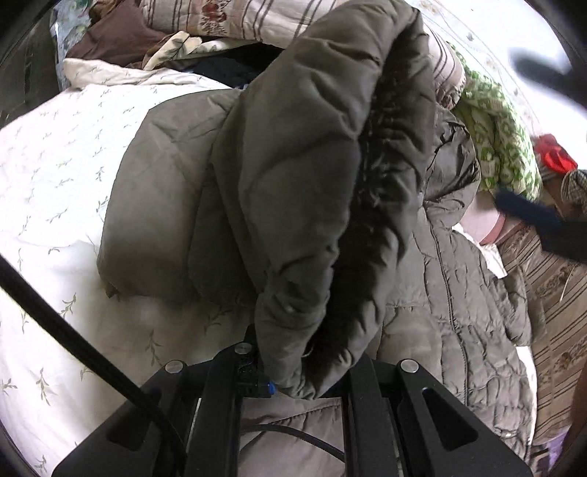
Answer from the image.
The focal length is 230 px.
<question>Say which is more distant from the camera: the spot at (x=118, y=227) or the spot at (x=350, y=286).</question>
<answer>the spot at (x=118, y=227)</answer>
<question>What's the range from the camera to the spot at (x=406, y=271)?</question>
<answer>23.1 centimetres</answer>
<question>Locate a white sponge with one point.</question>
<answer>white sponge not found</answer>
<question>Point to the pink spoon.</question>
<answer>not in view</answer>
